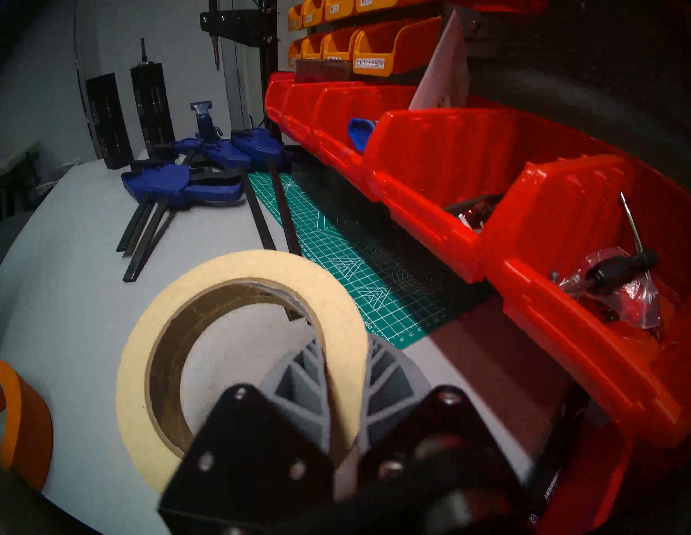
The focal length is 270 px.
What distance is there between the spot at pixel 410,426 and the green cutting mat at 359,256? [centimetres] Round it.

Around 24 cm

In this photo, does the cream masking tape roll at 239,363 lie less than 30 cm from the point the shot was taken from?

Yes

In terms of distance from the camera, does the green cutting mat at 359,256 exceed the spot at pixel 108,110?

No

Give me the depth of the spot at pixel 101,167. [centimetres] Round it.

Around 51 cm

